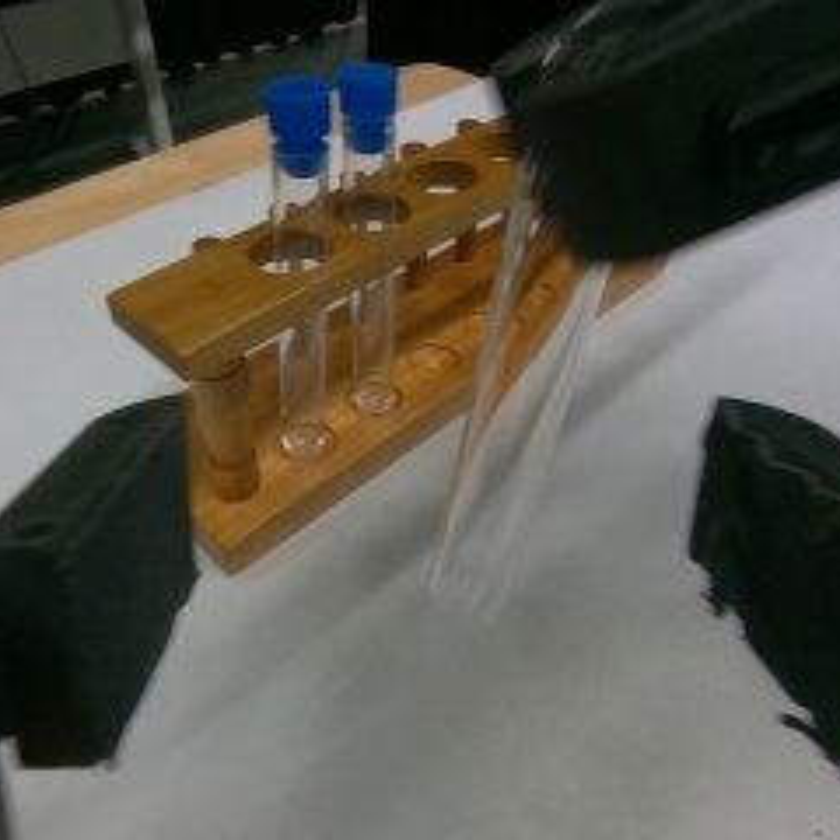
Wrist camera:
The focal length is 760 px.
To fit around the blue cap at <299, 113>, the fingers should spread 1.5 cm.
